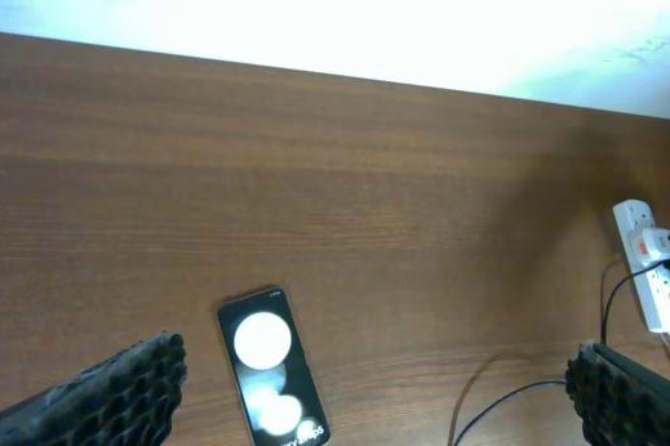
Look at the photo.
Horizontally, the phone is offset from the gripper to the left.
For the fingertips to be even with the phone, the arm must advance 24.8 centimeters.
